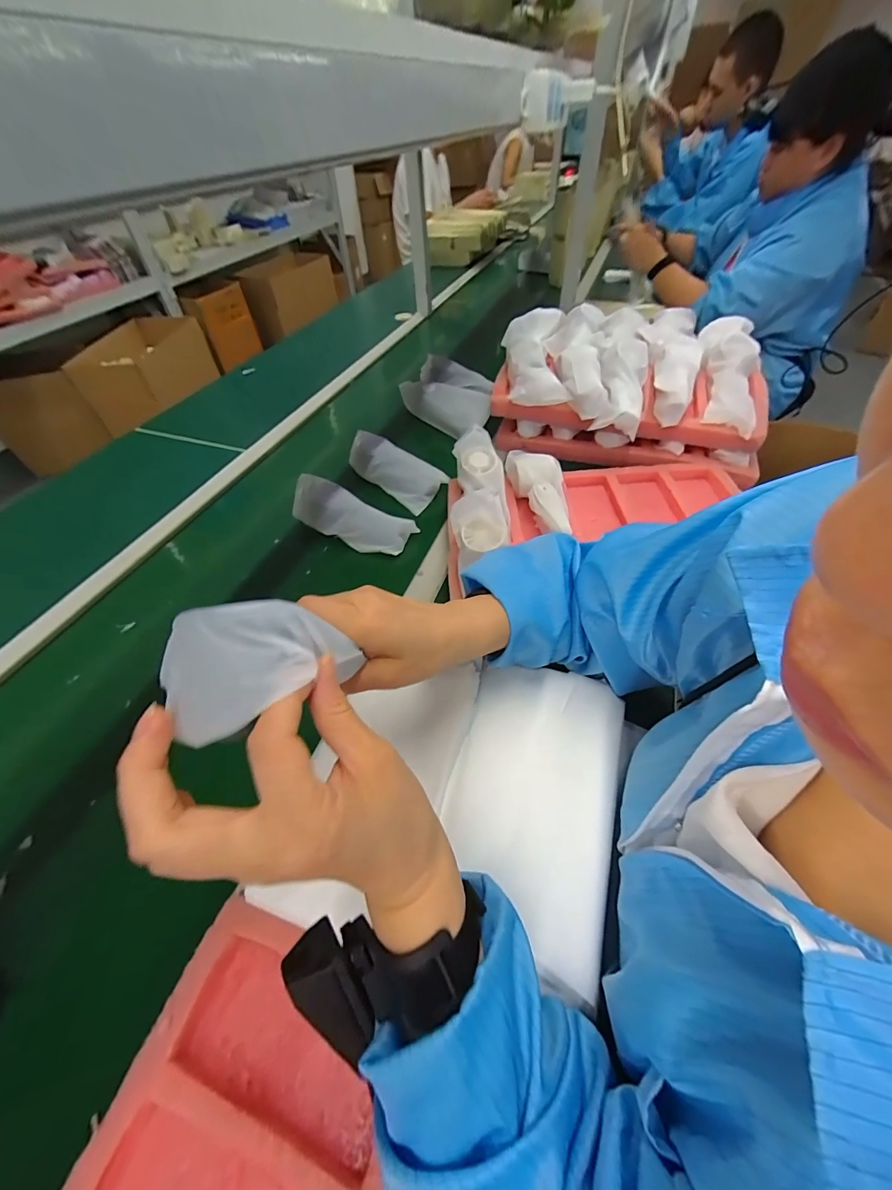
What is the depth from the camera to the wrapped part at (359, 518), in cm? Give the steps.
Opposite edges: (294, 492), (405, 545)
True span parallel to the image plane ≈ 18.6 cm
Span in the image = √((405 − 294)² + (545 − 492)²) = 123 px
Focal length ≈ 400 px
Depth = focal length × true span ÷ span in the image = 400 × 18.6 ÷ 123 = 60.5 cm
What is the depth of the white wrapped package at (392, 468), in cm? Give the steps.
Opposite edges: (353, 440), (434, 498)
True span parallel to the image plane ≈ 16.9 cm
Span in the image = √((434 − 353)² + (498 − 440)²) = 100 px
Depth = focal length × true span ÷ span in the image = 400 × 16.9 ÷ 100 = 67.6 cm
